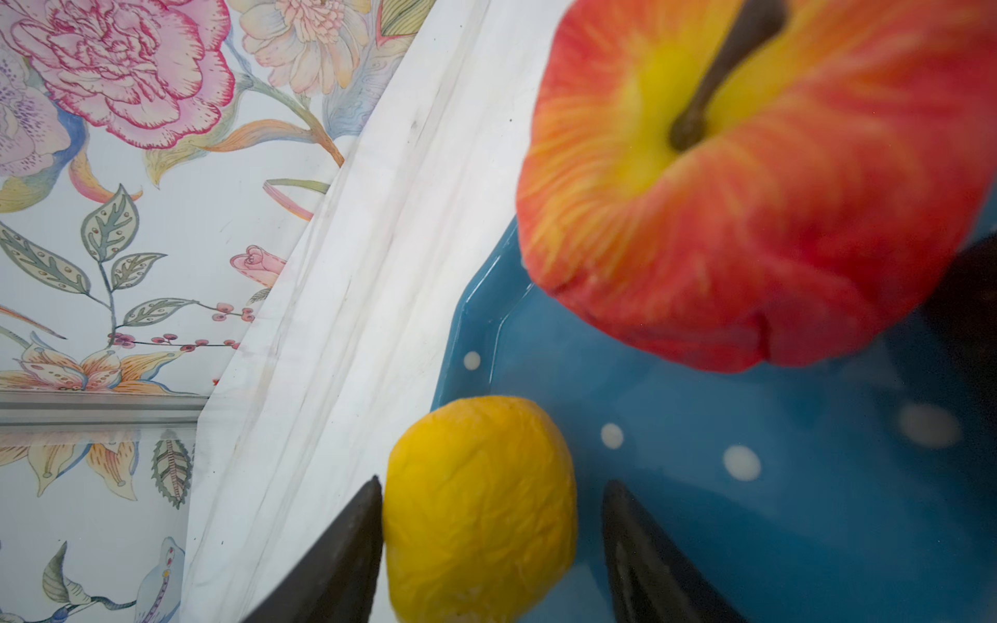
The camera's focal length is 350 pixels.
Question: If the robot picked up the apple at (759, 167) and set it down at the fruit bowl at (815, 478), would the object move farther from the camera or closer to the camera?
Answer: Farther.

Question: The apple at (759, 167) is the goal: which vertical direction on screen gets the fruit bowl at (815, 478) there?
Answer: Up.

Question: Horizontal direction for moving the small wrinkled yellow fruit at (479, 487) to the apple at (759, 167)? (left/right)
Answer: Right.

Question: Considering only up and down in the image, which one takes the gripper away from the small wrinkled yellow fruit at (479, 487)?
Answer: Down.

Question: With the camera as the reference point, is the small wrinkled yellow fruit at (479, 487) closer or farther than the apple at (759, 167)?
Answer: Farther.

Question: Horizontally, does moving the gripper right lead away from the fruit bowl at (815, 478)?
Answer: Nope.

